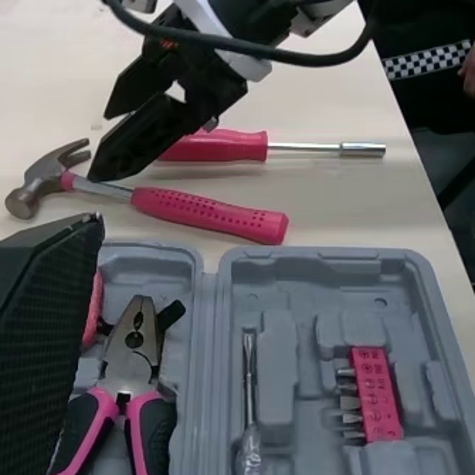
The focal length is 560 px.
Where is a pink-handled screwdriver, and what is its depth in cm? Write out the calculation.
Pixel: (264, 227)
Edge pixels: (61, 183), (286, 231)
Size in the image = sqrt((286 - 61)**2 + (231 - 183)**2) = 230 px
Physical size ~ 14.8 cm
Distance = focal length * physical size / size in the image = 560 * 14.8 / 230 = 36.0 cm
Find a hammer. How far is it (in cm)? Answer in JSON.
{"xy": [48, 175], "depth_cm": 35.8}
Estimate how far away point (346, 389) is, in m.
0.253
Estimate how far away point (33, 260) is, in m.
0.074
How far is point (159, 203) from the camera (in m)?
0.349
